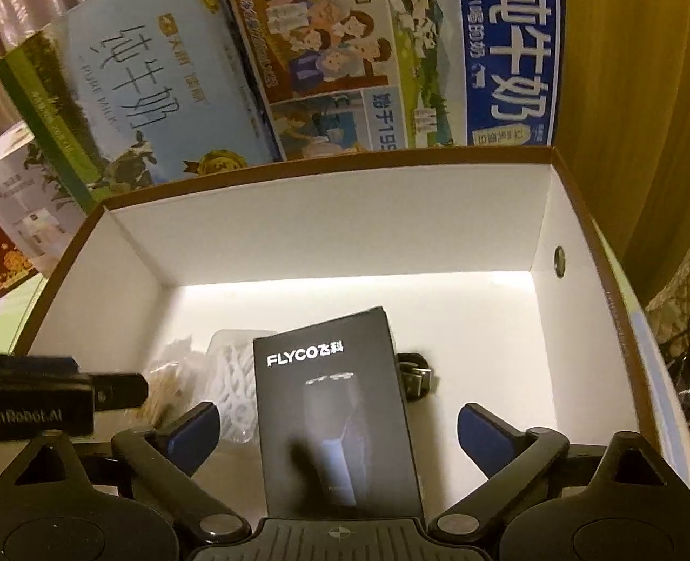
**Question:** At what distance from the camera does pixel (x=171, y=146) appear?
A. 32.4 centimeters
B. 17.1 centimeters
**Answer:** A

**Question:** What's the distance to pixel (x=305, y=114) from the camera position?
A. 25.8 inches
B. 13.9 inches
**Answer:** B

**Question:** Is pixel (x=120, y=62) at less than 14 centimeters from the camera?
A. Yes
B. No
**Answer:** B

